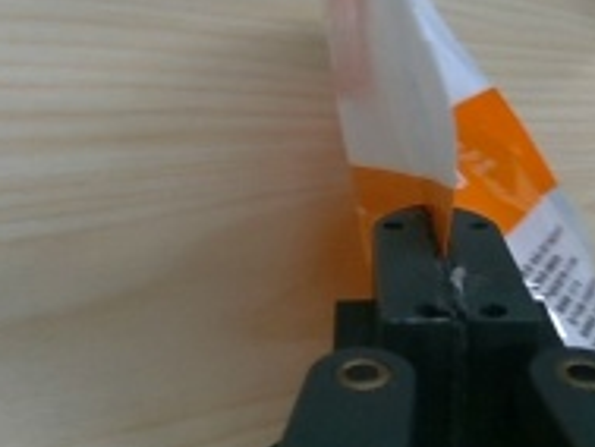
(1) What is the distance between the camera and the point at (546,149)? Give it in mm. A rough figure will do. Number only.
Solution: 259
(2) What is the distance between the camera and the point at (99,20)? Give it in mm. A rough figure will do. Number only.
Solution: 178
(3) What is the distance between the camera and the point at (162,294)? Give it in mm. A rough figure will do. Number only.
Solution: 143
